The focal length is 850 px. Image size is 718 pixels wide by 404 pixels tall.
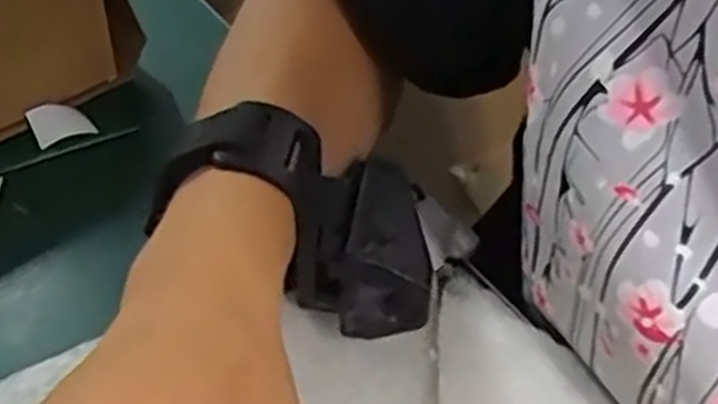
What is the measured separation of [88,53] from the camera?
0.391m

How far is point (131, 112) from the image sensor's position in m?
0.400

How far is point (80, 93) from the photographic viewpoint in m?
0.399

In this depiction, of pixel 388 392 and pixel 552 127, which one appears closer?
pixel 552 127

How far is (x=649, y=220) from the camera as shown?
9.48 inches

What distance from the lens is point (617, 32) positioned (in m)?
0.239

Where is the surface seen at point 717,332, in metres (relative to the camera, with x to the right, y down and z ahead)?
(0.089, 0.032, 0.235)

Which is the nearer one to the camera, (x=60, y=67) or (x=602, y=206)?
(x=602, y=206)

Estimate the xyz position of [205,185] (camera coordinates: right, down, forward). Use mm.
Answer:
(-49, -5, 264)

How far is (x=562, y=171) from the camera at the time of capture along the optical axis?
0.257 metres

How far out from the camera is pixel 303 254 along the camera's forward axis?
0.282 meters

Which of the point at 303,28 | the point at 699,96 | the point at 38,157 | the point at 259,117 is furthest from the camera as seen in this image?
the point at 38,157

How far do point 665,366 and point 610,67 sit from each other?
0.081 m

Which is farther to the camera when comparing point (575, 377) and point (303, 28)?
point (303, 28)

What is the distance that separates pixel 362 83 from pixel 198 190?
0.100 metres

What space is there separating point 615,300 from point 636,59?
0.067 metres

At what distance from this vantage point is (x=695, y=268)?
0.237 m

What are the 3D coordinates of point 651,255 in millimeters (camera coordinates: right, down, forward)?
(76, 13, 242)

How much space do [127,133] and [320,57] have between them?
0.111 meters

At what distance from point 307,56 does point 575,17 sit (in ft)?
0.378

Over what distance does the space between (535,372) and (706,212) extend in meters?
0.080

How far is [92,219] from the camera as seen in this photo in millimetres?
349

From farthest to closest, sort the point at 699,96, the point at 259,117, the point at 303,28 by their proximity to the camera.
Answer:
the point at 303,28 > the point at 259,117 > the point at 699,96
